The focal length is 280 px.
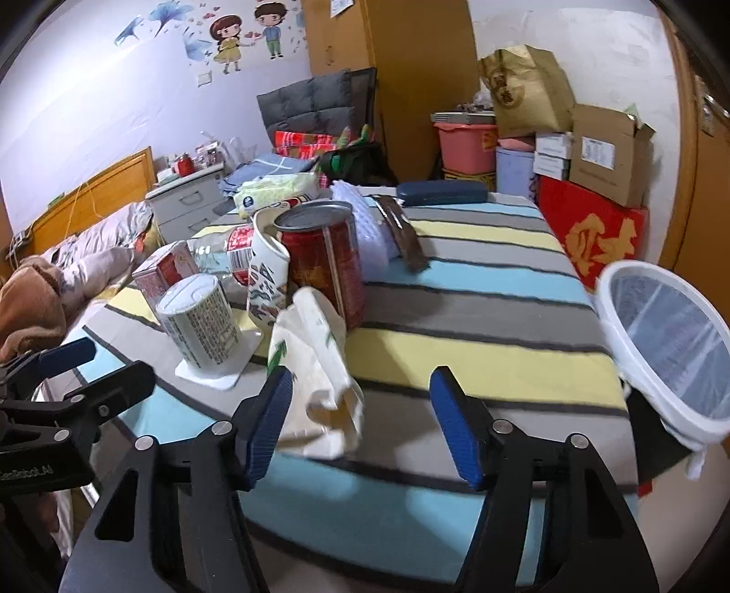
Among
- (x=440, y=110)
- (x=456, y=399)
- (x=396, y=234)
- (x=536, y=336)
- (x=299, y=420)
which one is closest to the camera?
(x=456, y=399)

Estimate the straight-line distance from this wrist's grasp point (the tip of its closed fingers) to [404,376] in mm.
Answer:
39

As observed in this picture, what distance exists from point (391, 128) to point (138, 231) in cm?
114.0

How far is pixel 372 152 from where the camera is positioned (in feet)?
2.624

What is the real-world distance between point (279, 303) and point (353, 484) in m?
0.116

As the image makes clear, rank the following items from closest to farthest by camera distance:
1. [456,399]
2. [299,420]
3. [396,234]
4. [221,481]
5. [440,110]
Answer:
1. [221,481]
2. [456,399]
3. [299,420]
4. [396,234]
5. [440,110]

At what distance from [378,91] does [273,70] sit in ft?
2.904

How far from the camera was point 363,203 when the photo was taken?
237 millimetres

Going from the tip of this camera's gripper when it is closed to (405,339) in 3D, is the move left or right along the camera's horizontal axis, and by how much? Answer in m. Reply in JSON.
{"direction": "right", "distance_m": 0.030}

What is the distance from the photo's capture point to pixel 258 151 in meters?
1.289

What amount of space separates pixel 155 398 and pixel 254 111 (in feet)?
5.299

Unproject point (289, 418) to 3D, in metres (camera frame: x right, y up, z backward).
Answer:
(-0.038, -0.063, -0.141)

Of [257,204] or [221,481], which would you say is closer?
[221,481]

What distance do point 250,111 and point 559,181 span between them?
1.514 metres

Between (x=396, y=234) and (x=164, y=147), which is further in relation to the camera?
(x=164, y=147)

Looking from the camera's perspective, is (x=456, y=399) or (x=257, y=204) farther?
(x=257, y=204)

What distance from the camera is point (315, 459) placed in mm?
122

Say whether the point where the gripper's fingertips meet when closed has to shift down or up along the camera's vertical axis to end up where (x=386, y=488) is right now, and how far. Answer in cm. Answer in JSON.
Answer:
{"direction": "down", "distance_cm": 4.7}

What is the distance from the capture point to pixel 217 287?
160 mm

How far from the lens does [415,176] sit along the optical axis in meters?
1.046

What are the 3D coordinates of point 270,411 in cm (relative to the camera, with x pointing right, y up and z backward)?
(-2.9, -3.6, -8.6)

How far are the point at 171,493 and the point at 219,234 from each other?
240 millimetres

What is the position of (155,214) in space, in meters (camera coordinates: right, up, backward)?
(-0.891, 0.394, -0.956)

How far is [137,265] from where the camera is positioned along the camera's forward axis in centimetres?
75.8

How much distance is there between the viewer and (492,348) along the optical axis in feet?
0.533

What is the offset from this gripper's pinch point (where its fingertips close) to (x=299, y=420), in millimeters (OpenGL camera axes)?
(-33, -27, -10)

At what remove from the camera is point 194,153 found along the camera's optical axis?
3.924ft
